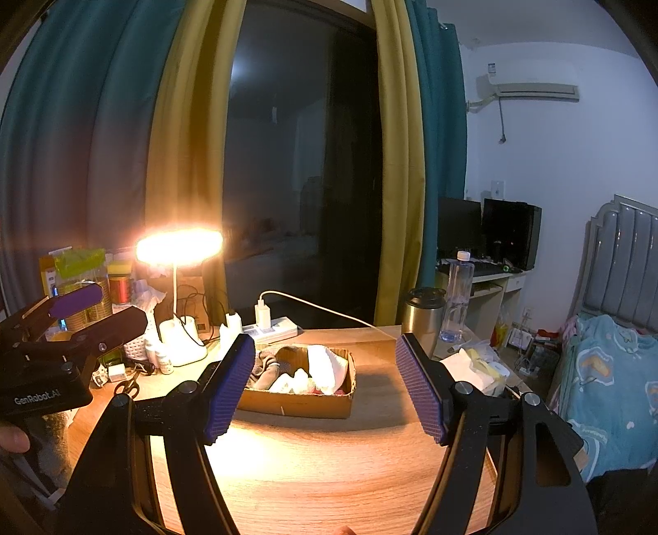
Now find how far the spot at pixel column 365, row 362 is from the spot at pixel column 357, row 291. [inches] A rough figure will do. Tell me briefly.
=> Roughly 26 inches.
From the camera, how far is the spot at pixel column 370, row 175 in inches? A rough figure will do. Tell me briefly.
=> Roughly 44 inches.
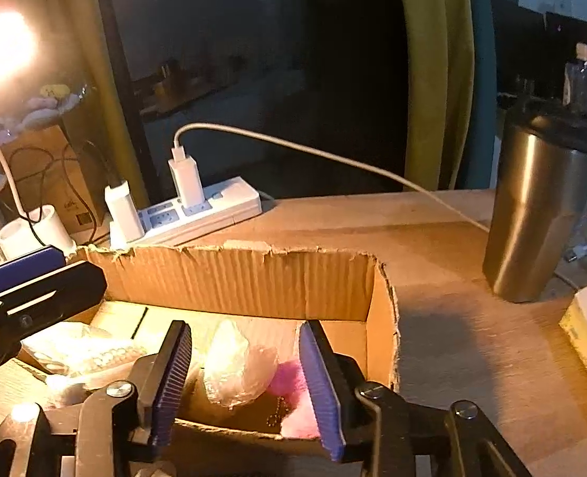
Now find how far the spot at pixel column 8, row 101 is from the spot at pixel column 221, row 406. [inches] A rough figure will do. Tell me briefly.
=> Roughly 20 inches.
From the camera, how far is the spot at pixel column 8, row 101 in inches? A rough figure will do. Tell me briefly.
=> Roughly 12 inches.
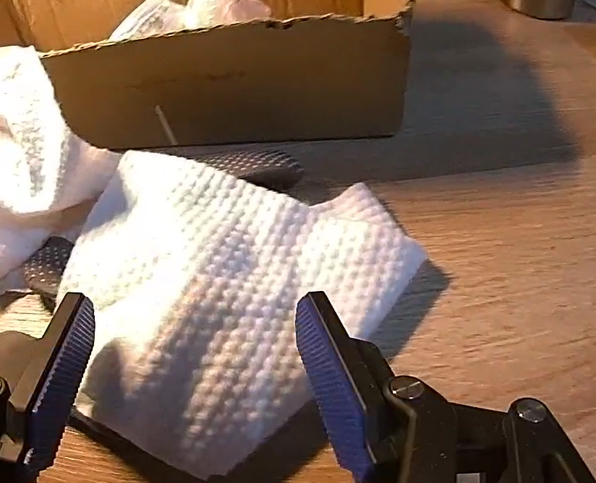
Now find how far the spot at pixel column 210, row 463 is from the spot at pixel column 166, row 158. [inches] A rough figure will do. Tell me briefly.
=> Roughly 4 inches.
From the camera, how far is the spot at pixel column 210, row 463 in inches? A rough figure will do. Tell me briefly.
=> Roughly 4 inches.
